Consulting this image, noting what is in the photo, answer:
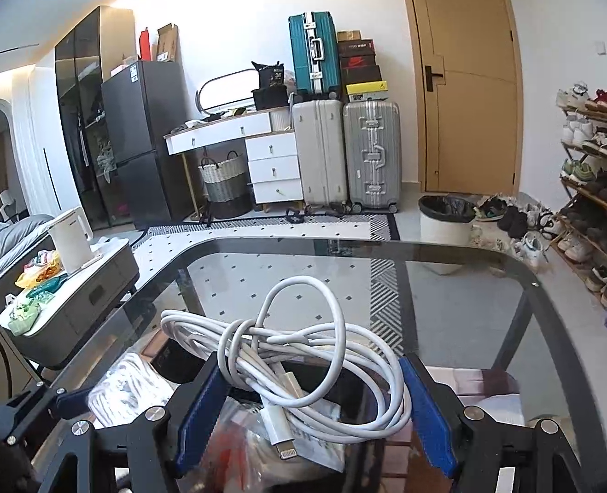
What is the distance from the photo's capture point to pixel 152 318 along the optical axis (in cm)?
38.5

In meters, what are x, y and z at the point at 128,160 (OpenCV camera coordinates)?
(-1.447, -0.763, 1.959)

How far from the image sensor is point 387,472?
0.156 meters

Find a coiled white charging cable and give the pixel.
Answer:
(301, 359)

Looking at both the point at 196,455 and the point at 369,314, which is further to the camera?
the point at 369,314

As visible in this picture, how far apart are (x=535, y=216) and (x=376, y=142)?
115.3 cm

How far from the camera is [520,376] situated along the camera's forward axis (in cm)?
20.5

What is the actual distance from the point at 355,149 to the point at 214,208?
1.121 metres

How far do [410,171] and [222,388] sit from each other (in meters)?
2.319

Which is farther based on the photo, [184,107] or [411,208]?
[184,107]

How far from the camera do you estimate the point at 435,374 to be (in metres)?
0.233

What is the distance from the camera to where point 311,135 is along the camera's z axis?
5.538ft

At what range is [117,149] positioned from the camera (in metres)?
1.931

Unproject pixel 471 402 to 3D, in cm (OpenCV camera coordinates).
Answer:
(15.4, 13.7, 19.5)

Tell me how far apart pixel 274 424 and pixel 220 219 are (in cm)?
211.9

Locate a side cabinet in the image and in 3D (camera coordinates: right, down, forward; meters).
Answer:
[80, 281], at (-0.782, 0.086, 0.755)

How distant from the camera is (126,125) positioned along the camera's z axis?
5.925 ft

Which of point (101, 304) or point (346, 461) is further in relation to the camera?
point (101, 304)

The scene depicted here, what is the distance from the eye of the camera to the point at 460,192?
6.870 ft
